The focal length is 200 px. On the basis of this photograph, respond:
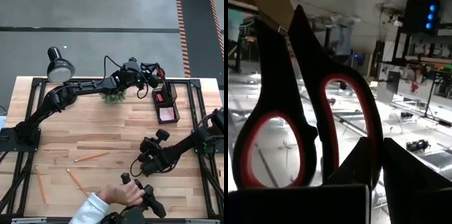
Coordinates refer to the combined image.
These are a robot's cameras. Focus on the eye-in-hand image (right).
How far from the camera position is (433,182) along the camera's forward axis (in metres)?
0.059

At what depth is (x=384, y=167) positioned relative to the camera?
0.290 ft

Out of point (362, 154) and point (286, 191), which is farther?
point (362, 154)

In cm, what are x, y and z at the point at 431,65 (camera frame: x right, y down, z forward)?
(140.0, -70.9, 293.3)

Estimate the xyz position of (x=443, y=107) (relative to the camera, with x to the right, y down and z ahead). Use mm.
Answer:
(1890, -75, 3478)

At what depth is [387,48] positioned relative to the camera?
443.7cm

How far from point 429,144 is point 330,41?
3535 mm

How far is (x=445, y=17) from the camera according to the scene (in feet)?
9.069

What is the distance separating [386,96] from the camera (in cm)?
409.8

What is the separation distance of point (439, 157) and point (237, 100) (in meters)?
4.741

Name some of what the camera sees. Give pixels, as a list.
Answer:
- scissors (286, 93)

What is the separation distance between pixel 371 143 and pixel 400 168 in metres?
0.028

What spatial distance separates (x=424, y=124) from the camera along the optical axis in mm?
3947

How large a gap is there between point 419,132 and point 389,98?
942mm

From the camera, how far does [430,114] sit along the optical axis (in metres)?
3.689

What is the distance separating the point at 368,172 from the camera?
0.067 meters

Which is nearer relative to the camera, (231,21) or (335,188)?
(335,188)

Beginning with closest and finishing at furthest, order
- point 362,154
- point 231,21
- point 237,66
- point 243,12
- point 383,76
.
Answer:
point 362,154 → point 243,12 → point 231,21 → point 237,66 → point 383,76
